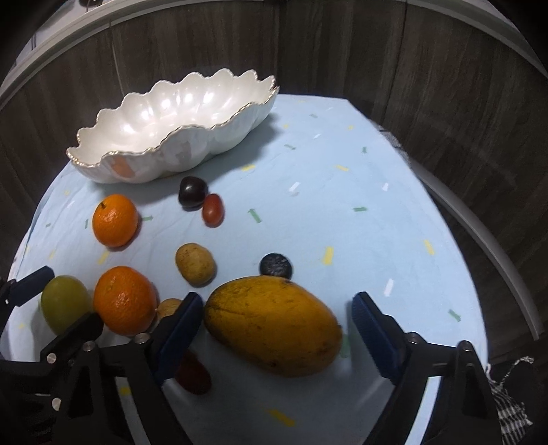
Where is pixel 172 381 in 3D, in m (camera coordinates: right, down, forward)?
(-0.062, 0.086, 0.090)

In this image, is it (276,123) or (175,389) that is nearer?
(175,389)

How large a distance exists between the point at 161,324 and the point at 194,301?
2.6 cm

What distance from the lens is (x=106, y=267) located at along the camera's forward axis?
5.21 inches

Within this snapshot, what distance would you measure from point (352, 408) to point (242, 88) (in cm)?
37.9

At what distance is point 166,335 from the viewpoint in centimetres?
7.0

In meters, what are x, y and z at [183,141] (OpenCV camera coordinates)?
(-0.071, -0.071, 0.136)

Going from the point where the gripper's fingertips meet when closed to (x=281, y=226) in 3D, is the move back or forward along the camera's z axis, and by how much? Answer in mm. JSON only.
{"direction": "forward", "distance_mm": 30}

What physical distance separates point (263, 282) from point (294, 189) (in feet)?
0.34

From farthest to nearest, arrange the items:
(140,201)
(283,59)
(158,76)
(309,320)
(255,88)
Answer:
(283,59) > (158,76) > (255,88) > (140,201) > (309,320)

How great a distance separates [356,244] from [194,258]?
0.11 meters

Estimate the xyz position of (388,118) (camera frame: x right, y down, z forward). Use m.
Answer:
(0.211, -0.222, 0.318)

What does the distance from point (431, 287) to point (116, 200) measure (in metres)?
0.26

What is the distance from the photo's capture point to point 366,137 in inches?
9.73

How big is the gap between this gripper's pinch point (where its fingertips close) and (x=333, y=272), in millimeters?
39

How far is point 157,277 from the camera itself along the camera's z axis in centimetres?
13.1

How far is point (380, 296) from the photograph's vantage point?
125 millimetres

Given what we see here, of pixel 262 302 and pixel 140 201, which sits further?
pixel 140 201

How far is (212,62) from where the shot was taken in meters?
0.39

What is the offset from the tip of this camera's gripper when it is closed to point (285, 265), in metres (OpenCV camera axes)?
(0.004, -0.018, 0.001)

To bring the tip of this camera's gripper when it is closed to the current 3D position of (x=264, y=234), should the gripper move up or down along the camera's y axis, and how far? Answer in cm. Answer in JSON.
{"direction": "up", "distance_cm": 3.7}

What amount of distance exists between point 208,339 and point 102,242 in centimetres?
12.0

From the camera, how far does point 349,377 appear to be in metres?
0.10

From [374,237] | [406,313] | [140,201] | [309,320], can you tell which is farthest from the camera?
[140,201]

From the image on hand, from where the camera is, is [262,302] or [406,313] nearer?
[262,302]

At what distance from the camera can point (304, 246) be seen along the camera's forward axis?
149 millimetres

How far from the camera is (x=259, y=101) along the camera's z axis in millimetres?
229
